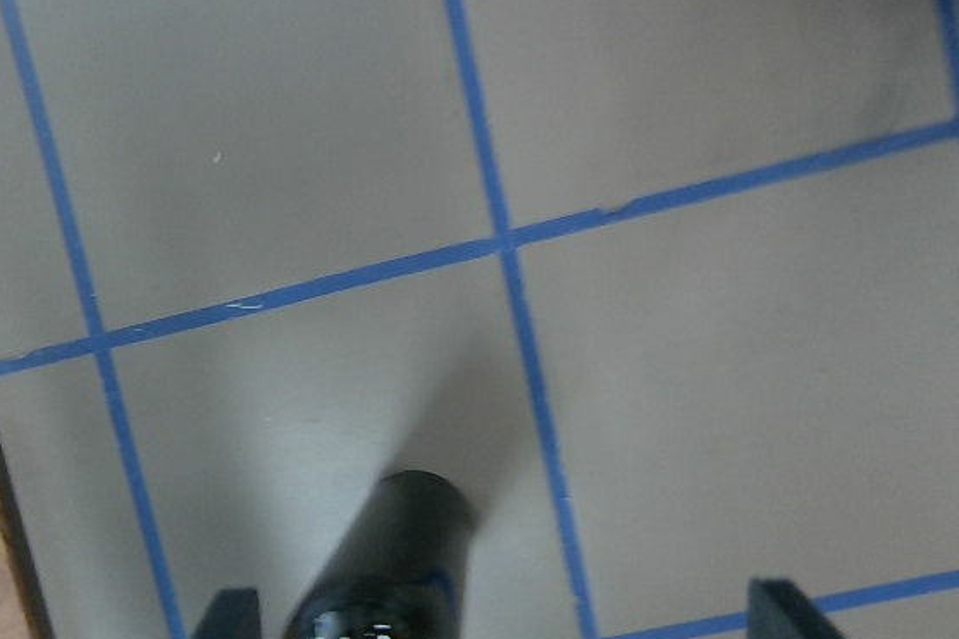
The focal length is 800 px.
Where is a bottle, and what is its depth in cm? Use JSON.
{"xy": [372, 634], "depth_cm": 29.9}
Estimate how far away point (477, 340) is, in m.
0.447
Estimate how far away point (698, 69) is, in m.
0.421
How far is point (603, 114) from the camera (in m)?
0.428
